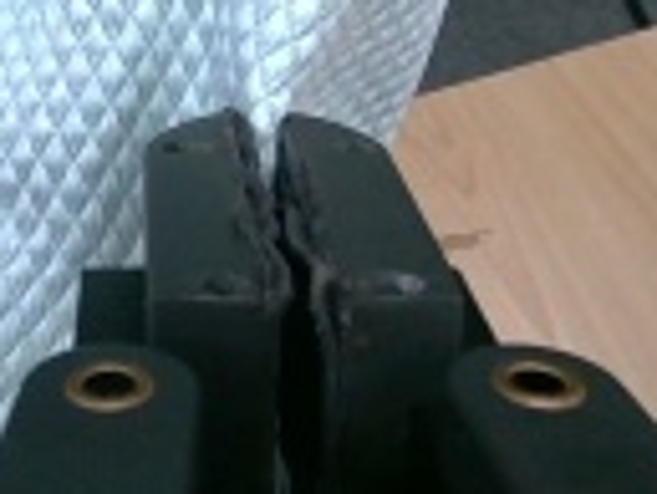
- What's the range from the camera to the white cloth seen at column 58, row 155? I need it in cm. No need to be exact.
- Around 12 centimeters.
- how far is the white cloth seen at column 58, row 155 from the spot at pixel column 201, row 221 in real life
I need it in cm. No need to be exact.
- Around 4 centimeters.
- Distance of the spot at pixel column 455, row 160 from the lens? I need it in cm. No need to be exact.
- Around 48 centimeters.
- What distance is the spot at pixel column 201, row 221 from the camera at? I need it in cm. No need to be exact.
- Around 9 centimeters.
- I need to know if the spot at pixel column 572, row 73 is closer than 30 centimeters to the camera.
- Nope.
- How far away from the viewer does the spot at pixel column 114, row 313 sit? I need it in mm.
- Around 86 millimeters.
